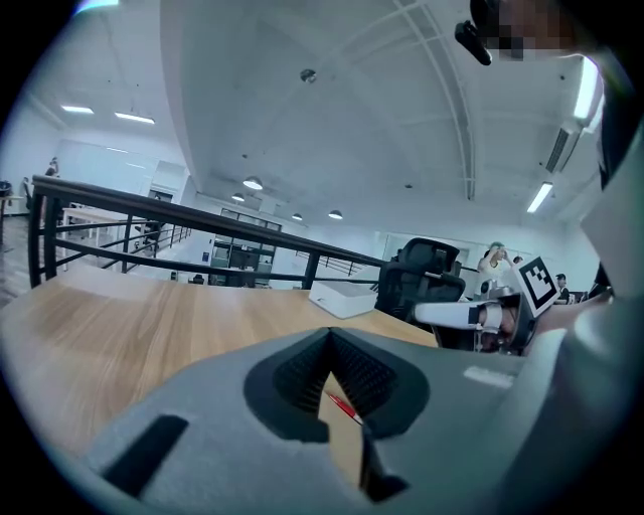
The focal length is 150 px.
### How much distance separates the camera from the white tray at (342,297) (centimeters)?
Around 53 centimeters.

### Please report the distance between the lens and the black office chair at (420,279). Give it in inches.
Estimated at 29 inches.

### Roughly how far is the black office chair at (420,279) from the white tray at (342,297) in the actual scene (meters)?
Roughly 0.48 meters.

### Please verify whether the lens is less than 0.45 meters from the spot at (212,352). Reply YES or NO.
YES

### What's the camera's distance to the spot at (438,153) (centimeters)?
249 centimeters from the camera.

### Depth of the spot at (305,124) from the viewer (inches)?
About 105 inches from the camera.

